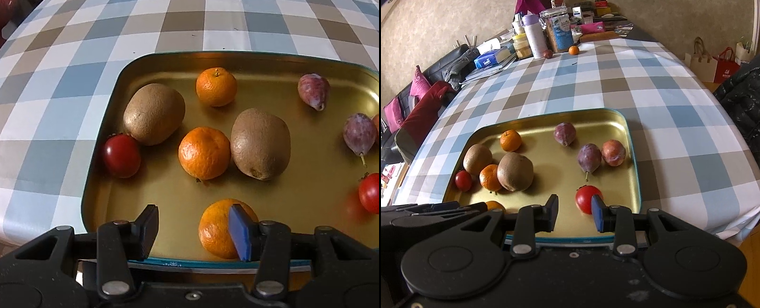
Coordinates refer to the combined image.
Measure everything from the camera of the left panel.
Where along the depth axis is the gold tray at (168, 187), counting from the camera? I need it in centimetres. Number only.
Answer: 22.4
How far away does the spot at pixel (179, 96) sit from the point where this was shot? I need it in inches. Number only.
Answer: 9.1
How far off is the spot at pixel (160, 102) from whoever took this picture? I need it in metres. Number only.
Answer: 0.219
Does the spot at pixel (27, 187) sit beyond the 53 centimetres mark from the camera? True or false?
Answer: False
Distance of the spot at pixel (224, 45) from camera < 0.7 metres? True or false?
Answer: True
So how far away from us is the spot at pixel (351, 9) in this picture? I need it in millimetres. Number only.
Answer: 386
